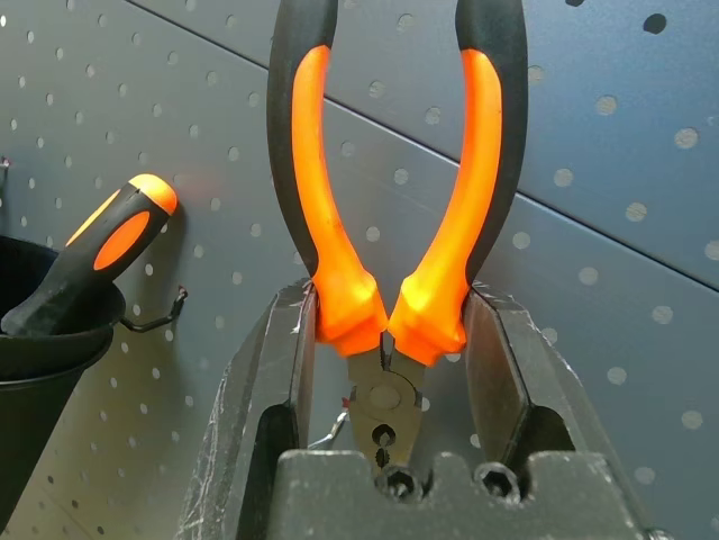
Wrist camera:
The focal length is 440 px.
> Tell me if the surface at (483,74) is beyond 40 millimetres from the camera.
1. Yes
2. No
1
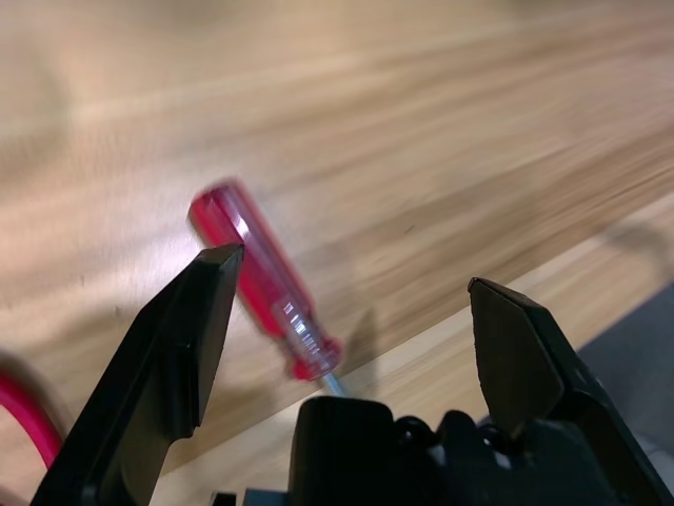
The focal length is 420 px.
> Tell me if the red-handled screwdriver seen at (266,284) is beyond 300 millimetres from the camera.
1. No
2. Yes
1
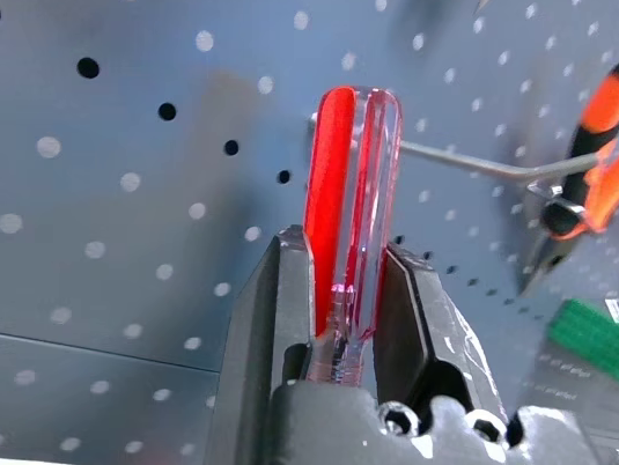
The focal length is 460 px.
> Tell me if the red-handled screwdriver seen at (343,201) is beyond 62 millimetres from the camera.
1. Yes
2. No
1
